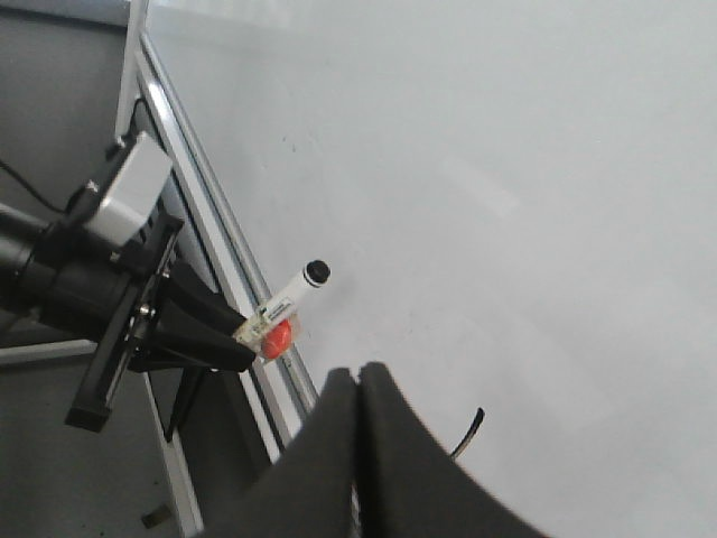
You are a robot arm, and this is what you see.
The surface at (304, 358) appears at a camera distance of 0.42 m.
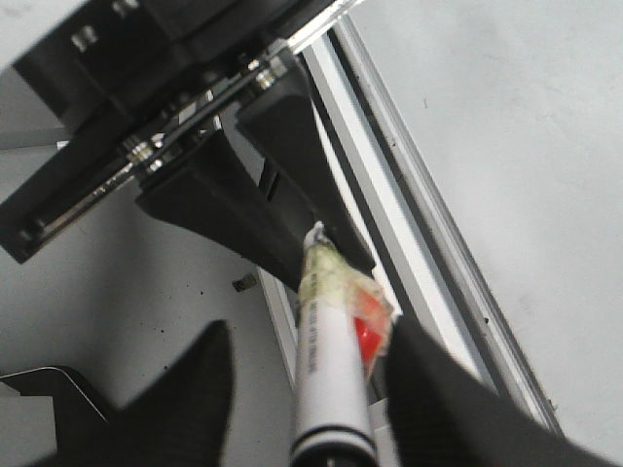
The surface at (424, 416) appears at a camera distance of 0.10 m.
